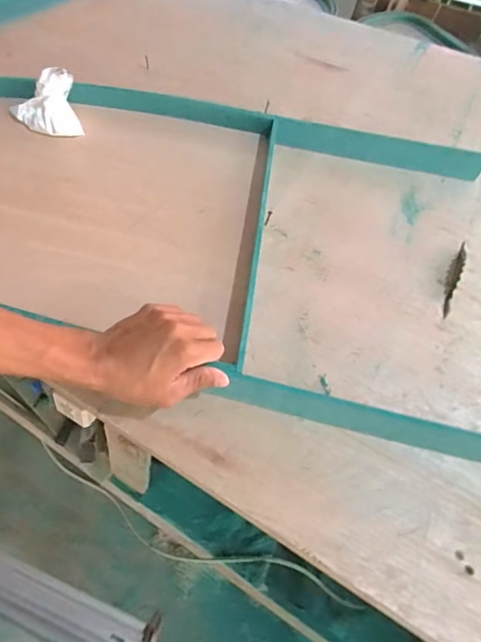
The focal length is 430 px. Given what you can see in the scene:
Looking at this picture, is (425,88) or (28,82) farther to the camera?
(425,88)

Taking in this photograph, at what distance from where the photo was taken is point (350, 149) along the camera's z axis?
746 millimetres

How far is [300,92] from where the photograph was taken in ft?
2.827

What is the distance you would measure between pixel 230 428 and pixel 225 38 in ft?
2.936

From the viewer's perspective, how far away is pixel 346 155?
747 millimetres

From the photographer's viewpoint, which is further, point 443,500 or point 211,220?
point 211,220

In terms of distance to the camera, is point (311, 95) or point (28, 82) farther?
point (311, 95)

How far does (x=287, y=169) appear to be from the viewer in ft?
2.304

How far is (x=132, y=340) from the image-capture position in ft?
1.310

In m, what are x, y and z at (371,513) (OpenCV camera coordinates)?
(0.114, 0.171, 0.457)

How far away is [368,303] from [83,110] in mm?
564

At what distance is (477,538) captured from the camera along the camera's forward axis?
470 millimetres

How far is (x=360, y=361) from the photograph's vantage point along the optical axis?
0.544 meters

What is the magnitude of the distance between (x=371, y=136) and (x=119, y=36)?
59.7 cm

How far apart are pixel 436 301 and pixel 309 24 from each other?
0.843 meters

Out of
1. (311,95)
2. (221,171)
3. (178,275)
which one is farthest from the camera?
(311,95)

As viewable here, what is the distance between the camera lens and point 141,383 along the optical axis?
15.50 inches

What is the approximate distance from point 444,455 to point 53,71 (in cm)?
71.4

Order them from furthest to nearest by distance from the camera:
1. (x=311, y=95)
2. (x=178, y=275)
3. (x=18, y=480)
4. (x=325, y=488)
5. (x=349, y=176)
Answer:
(x=18, y=480), (x=311, y=95), (x=349, y=176), (x=178, y=275), (x=325, y=488)

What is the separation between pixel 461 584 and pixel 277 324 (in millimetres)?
285

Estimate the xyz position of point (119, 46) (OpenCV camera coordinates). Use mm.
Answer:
(-268, -612, 852)

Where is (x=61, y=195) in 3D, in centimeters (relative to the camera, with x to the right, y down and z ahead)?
(-26.0, -18.6, 57.2)

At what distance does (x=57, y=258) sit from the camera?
0.512 m
